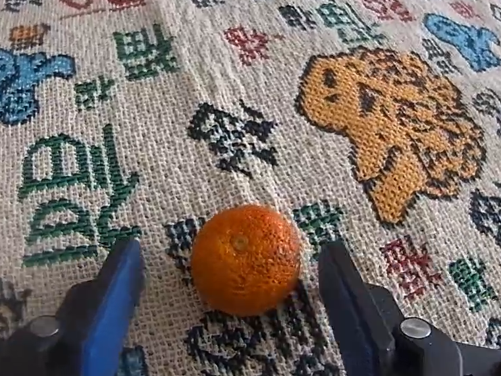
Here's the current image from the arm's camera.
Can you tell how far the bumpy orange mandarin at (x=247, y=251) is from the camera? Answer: 4.2 inches.
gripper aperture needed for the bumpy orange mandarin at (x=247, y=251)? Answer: 1.2 inches.
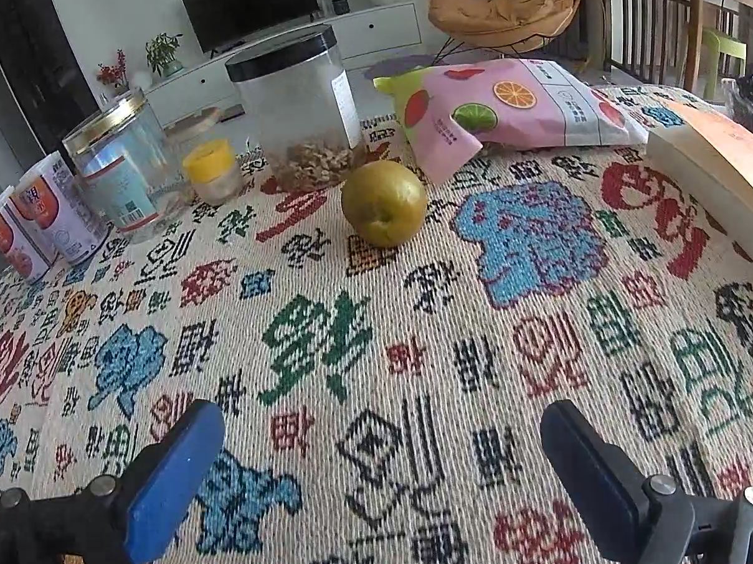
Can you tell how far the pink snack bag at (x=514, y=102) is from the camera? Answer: 9.2 inches.
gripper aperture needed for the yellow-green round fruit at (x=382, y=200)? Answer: 1.8 inches.
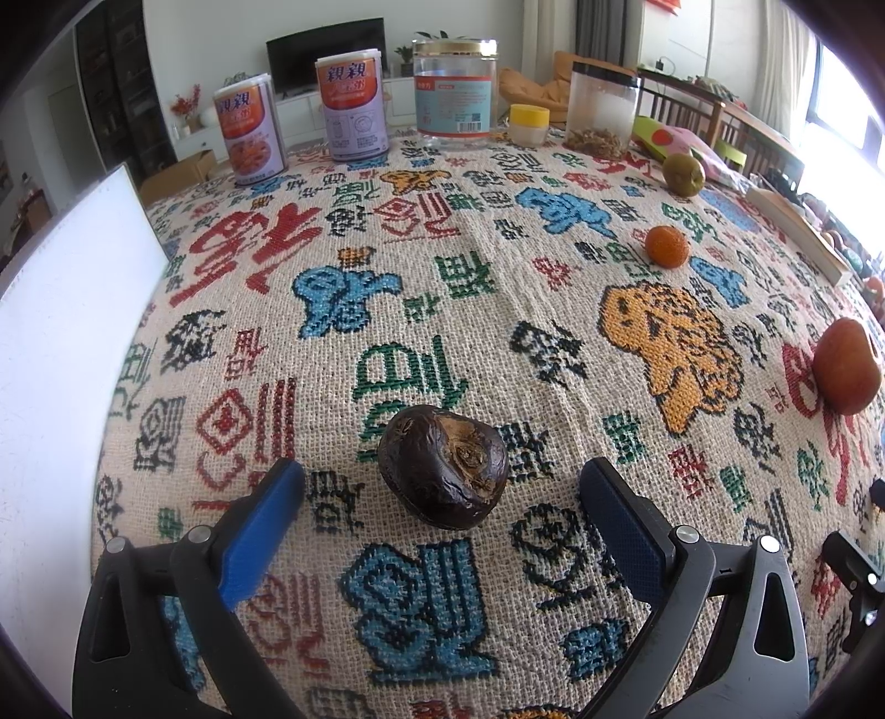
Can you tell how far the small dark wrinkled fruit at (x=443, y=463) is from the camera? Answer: 3.4 inches.
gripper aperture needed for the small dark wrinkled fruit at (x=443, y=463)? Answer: 1.5 inches.
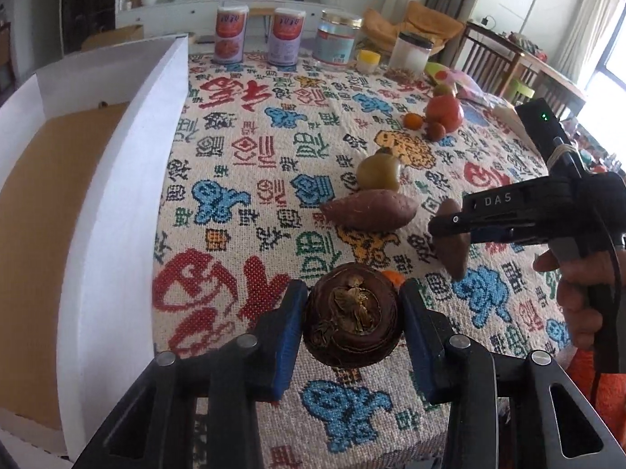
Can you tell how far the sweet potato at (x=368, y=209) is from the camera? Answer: 9.8 inches.
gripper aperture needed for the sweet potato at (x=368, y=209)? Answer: 1.5 inches.
